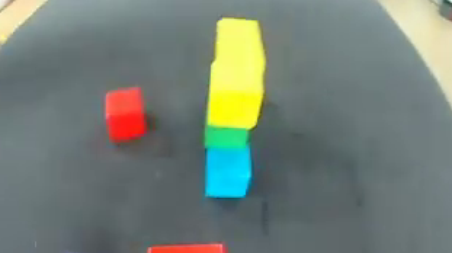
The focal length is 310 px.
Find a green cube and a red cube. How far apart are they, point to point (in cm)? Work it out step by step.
Green cube: pixel (220, 138), depth ≈ 21.7 cm
Red cube: pixel (127, 124), depth ≈ 25.5 cm
Difference across the image ≈ 7.9 cm
Depth difference = 25.5 − 21.7 = 3.8 cm
Straight-line distance = √(difference across the image² + depth difference²) = √(7.9² + 3.8²) = 8.8 cm
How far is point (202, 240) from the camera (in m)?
0.22
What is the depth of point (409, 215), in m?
0.23
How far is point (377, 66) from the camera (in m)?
0.36
